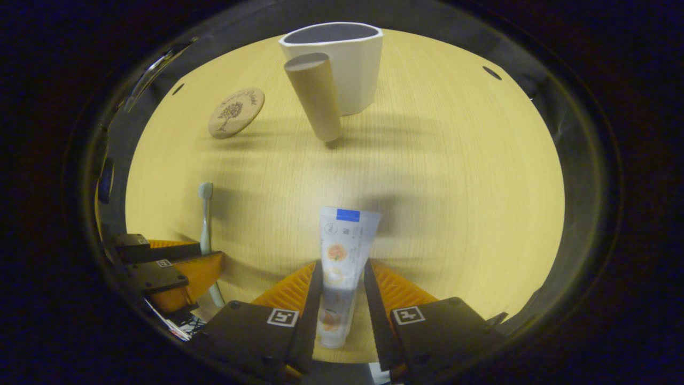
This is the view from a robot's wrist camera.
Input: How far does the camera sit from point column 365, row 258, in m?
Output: 0.121
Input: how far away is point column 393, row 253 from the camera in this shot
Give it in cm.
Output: 14.1
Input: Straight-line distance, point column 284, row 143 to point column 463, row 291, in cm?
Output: 27.1
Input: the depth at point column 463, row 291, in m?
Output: 0.128
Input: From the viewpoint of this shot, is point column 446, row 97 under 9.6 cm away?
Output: No.
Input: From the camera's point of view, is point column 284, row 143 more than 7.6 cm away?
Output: Yes.
